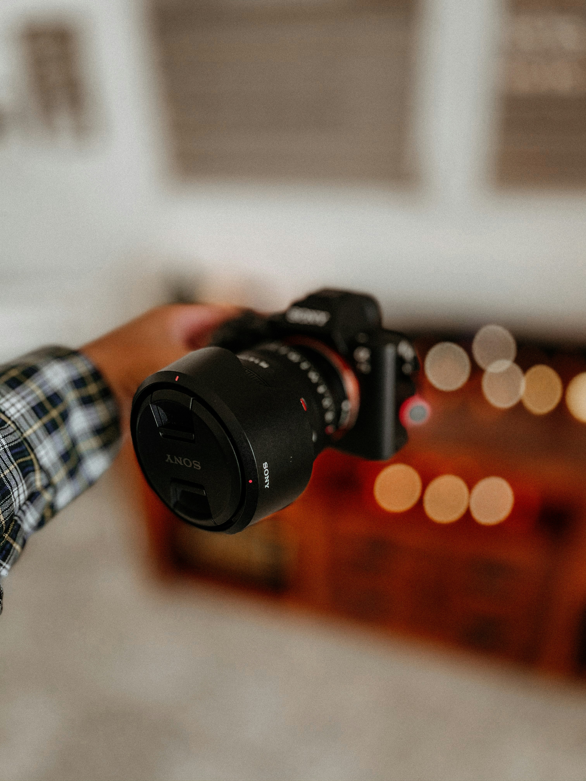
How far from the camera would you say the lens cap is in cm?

41.1 centimetres.

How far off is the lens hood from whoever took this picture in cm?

39.9 centimetres.

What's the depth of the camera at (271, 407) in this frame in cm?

41.6 centimetres.

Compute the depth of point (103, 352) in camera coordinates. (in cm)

57.7 centimetres.

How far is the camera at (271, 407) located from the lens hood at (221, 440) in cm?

3.5 centimetres.

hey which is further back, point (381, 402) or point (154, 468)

Point (381, 402).

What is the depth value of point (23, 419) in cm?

47.7 centimetres.

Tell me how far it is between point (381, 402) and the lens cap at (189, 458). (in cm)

15.6 centimetres.

